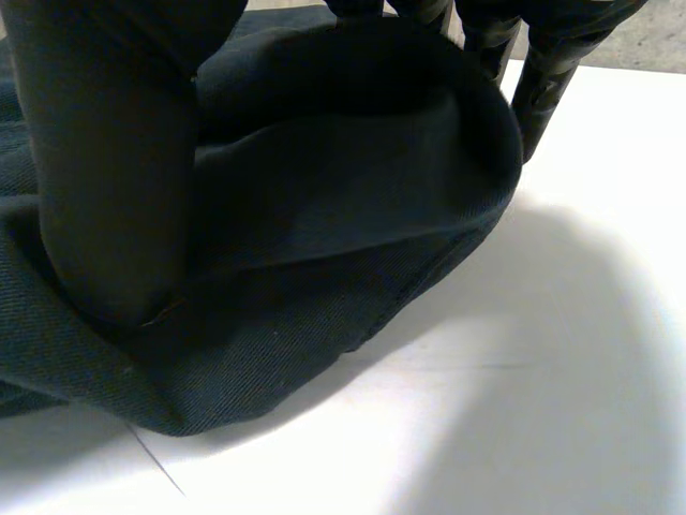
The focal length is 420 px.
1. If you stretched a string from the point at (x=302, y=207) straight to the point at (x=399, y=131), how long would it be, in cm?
2.7 centimeters
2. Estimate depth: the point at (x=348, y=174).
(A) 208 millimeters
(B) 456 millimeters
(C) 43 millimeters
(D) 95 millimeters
D
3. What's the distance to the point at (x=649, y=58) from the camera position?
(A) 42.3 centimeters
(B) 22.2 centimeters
A
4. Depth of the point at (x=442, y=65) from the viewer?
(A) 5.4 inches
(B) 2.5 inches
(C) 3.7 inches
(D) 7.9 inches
C
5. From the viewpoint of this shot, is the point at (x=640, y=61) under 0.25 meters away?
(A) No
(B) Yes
A
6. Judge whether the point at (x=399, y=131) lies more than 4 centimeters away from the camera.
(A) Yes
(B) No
A
